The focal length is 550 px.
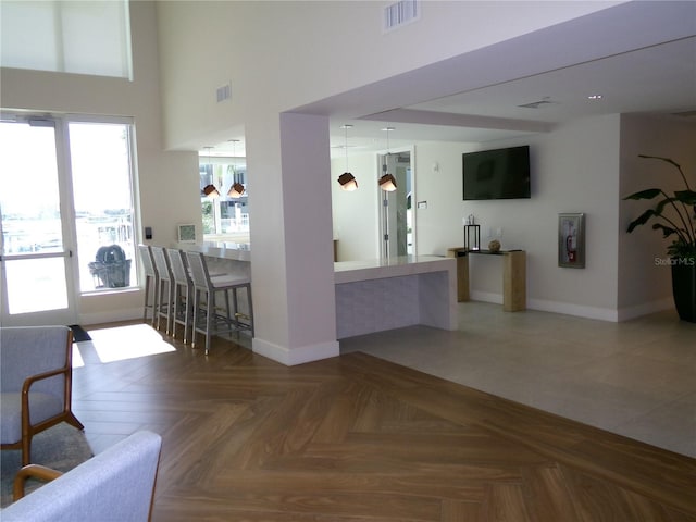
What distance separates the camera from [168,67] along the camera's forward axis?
7.23 meters

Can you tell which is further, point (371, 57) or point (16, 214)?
point (16, 214)

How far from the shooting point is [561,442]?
130 inches

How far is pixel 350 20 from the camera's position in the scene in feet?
12.8

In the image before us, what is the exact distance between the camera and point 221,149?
8.45m

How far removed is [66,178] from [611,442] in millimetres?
6824

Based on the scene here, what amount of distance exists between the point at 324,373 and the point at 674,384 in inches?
109

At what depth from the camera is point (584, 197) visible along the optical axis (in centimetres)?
677

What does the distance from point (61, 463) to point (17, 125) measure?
204 inches

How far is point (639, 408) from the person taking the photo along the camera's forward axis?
3.78 m

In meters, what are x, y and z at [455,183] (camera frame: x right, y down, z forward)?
(1.62, -1.18, 8.34)

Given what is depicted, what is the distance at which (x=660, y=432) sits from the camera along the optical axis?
3396 millimetres

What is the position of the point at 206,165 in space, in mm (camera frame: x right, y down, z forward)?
(-2501, -1677, 9688)

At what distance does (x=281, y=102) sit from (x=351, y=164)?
579 cm

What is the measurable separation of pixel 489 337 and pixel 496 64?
3304 mm

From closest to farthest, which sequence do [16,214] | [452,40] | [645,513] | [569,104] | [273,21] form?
[645,513] < [452,40] < [273,21] < [569,104] < [16,214]

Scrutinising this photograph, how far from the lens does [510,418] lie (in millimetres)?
3666

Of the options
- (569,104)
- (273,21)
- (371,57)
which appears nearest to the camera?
(371,57)

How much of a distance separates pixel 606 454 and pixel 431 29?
2654mm

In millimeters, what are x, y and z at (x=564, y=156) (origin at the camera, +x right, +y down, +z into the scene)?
(2734, -1322, 6926)

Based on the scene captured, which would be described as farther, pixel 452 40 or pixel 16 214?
pixel 16 214

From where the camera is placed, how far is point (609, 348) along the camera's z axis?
210 inches

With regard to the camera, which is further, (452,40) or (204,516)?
(452,40)
